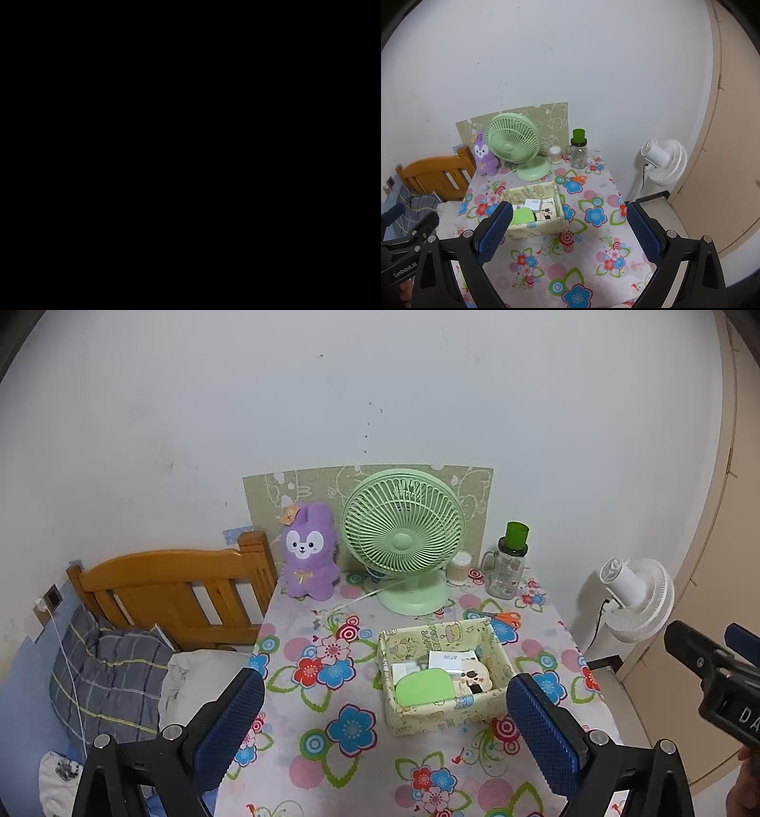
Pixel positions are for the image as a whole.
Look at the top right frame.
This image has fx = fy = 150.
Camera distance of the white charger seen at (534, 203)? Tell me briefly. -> About 18.3 inches from the camera.
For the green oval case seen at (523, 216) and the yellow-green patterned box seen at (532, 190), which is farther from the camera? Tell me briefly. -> The yellow-green patterned box, by depth.
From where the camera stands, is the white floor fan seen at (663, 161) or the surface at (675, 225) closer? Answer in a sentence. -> The white floor fan seen at (663, 161) is nearer the lens.
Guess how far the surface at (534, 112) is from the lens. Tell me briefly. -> Somewhere near 25.1 inches.
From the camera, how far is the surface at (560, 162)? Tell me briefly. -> Approximately 29.0 inches.
